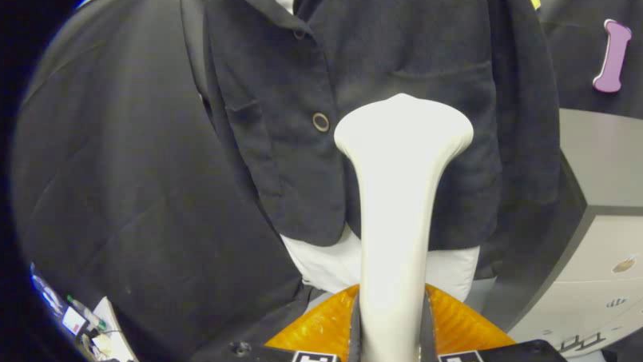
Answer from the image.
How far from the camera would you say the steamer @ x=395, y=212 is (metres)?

0.119

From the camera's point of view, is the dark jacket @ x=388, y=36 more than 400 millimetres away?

no

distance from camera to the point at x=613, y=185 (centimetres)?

12.7

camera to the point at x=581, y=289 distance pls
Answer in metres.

0.191

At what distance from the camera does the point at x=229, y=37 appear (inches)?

11.3

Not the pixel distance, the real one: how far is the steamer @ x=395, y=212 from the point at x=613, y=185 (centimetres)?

25.0

